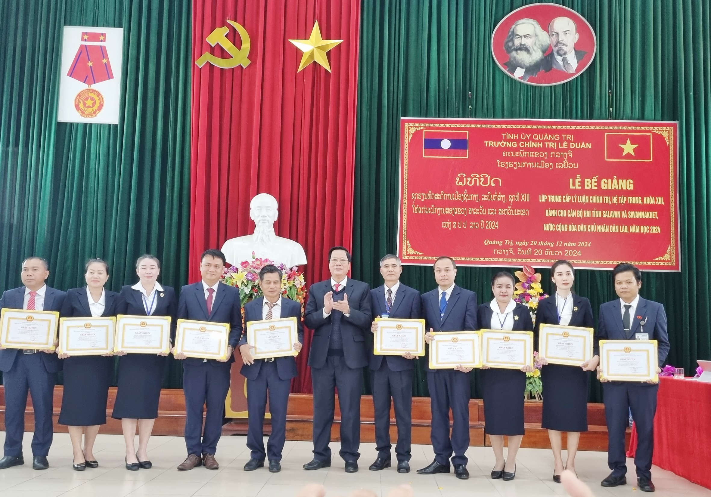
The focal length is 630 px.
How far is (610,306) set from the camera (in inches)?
157

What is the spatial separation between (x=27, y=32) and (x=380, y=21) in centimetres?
369

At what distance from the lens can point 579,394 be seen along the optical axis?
3.91 m

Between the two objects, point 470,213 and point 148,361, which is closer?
point 148,361

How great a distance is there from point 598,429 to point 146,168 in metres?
4.89

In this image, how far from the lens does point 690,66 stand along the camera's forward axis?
6180mm

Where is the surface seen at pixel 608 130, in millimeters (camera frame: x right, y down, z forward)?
(2462, -1151, 6098)

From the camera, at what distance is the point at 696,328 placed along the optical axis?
235 inches

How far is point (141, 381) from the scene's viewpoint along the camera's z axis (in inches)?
155

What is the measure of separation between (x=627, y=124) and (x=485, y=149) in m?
1.38

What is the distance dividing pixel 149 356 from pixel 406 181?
3120 mm

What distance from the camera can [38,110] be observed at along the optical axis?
643 centimetres

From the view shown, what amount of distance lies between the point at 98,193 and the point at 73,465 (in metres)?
3.17

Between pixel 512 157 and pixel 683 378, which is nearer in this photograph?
pixel 683 378

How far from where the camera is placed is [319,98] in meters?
6.29

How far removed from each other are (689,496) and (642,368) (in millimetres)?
748

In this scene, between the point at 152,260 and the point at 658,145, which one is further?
the point at 658,145

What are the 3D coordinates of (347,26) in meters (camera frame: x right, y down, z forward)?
(-0.08, -2.25, 6.31)

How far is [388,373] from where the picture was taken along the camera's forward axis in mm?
4121

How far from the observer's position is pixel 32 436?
5285 millimetres

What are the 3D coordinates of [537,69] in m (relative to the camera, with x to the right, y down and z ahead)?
(1.82, -1.79, 6.26)
